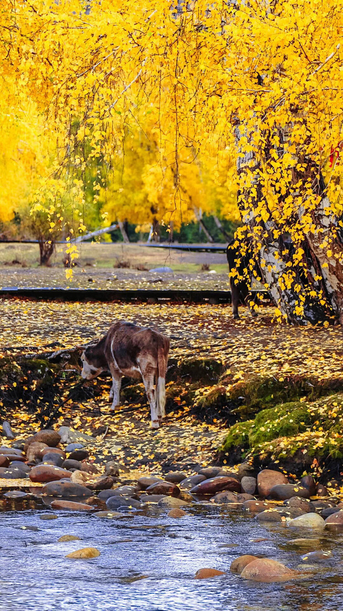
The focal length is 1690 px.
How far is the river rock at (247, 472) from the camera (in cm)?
1873.4
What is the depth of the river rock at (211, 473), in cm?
1882.8
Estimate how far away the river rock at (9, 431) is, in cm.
2217.2
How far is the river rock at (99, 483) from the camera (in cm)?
1804.7
